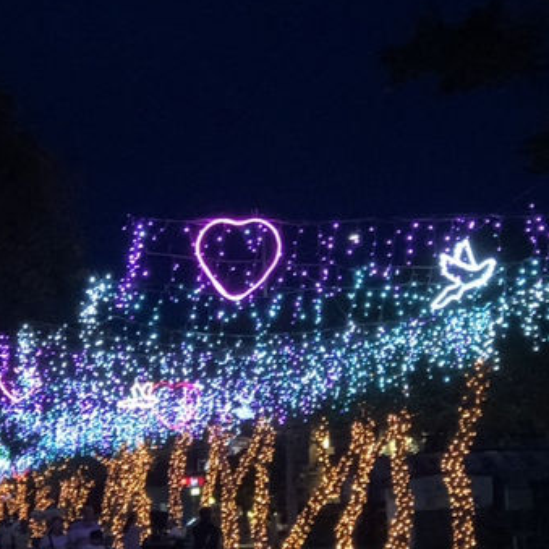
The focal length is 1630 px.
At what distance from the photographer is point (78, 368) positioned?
3664cm

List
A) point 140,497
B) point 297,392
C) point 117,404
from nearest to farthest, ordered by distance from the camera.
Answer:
point 297,392 → point 117,404 → point 140,497

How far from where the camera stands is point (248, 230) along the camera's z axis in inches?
961

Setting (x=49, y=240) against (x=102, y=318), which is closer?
(x=49, y=240)

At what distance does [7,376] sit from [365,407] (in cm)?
945

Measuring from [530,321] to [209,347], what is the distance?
9762mm

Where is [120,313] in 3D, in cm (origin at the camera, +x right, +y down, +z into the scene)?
(-302, 76, 3200)

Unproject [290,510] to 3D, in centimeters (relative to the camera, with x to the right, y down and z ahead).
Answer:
(37, 545, 3767)

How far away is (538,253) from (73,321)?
10.6 metres

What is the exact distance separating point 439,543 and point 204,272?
22.7 m

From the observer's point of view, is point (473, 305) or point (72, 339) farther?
point (72, 339)

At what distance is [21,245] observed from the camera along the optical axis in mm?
21203

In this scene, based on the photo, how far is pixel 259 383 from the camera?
106ft

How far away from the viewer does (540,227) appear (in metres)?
21.8

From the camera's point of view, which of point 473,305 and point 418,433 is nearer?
point 473,305

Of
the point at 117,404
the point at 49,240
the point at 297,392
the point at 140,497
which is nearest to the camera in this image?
the point at 49,240

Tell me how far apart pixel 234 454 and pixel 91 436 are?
4.19 meters

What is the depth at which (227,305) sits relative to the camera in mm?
31479

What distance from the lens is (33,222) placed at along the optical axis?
20751 mm

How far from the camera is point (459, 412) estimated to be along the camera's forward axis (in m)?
27.0

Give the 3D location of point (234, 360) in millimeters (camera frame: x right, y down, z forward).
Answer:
(-822, 1742, 33160)

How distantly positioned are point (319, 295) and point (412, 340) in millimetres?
3527

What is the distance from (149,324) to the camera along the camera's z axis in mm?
30898
